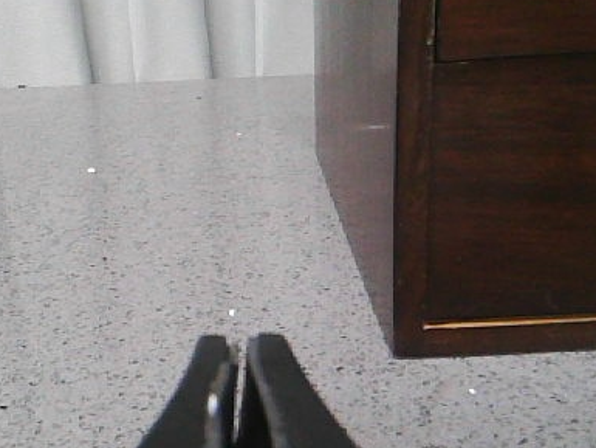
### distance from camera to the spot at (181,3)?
73.3cm

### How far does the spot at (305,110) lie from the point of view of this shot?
65.0cm

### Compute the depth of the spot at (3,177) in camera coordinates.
51.2cm

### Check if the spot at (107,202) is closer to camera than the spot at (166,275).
No

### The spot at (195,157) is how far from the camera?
54.5cm

